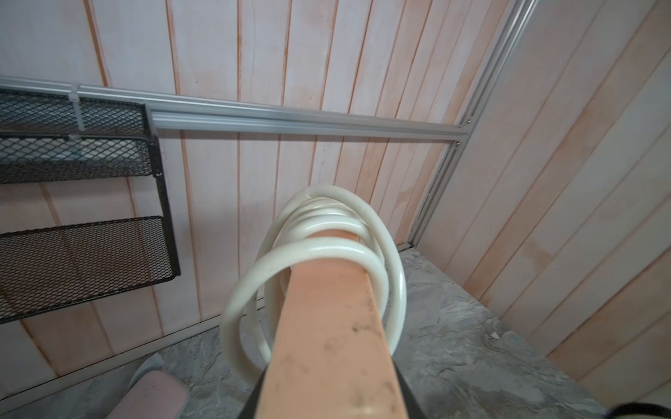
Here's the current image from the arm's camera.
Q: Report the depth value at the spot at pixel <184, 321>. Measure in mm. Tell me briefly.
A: The depth of the spot at pixel <184, 321> is 419 mm.
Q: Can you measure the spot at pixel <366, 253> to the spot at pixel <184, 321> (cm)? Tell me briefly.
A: Between the spot at pixel <366, 253> and the spot at pixel <184, 321>, the distance is 45.6 cm.
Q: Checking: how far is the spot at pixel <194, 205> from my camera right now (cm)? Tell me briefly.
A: The estimated depth of the spot at pixel <194, 205> from the camera is 34.2 cm.
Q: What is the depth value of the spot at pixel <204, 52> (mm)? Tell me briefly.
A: The depth of the spot at pixel <204, 52> is 269 mm.
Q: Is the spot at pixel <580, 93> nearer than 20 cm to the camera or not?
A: No.
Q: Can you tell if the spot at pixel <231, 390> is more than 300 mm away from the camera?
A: Yes.
